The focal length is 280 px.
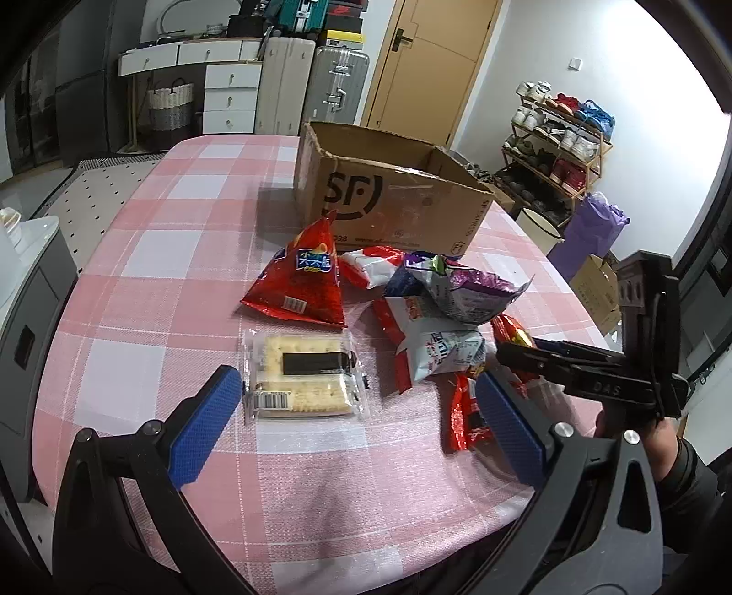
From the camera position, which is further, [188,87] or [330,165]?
[188,87]

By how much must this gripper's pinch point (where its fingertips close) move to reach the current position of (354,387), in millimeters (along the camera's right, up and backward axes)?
(-3, -49, -102)

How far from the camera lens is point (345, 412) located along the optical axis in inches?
8.44

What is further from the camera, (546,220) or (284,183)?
(546,220)

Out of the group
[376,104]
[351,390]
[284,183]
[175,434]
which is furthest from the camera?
[376,104]

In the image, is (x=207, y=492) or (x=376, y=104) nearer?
(x=207, y=492)

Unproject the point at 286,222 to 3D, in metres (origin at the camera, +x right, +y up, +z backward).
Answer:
(-0.103, 0.097, -0.391)

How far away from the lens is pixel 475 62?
85.38 inches

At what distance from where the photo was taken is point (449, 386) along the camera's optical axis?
260 mm

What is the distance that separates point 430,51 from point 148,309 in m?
3.21

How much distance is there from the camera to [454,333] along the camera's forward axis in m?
0.24

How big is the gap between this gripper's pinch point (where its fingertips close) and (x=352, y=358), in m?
0.12

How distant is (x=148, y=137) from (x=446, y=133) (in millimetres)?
3141

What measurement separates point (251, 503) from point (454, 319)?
0.744 feet

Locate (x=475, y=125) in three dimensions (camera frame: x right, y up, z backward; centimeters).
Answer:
(134.7, 189.6, -265.9)

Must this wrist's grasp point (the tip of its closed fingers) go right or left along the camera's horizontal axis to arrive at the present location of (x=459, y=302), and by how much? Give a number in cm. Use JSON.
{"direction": "right", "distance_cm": 8.1}

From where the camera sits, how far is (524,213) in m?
1.38

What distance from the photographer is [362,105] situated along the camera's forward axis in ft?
8.03

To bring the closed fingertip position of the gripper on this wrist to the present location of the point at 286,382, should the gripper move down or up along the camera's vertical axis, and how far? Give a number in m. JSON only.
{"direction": "down", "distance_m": 0.039}

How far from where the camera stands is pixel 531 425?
0.07 m

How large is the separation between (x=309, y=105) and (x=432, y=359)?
2237 mm

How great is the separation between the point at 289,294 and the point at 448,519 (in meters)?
0.25

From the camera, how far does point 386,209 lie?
0.33 m

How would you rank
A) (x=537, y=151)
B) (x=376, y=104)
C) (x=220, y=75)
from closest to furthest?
1. (x=220, y=75)
2. (x=537, y=151)
3. (x=376, y=104)

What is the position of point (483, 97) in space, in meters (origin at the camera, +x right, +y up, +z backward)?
(1.424, 2.177, -2.427)

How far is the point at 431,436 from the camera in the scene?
0.22 meters

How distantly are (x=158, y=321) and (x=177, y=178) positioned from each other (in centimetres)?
33.6
